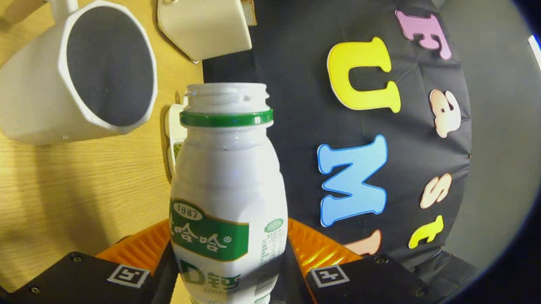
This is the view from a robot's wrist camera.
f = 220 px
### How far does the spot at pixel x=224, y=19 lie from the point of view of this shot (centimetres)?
That's 38.7 cm.

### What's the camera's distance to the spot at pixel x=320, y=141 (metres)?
Approximately 0.804 m.

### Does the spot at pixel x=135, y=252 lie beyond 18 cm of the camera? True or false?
False.

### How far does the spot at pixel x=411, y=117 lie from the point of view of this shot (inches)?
Looks like 32.3 in.

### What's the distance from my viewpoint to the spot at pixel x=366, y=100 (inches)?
The camera is 31.6 in from the spot at pixel x=366, y=100.

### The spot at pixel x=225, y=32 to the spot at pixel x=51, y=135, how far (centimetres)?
roughly 48.8 cm

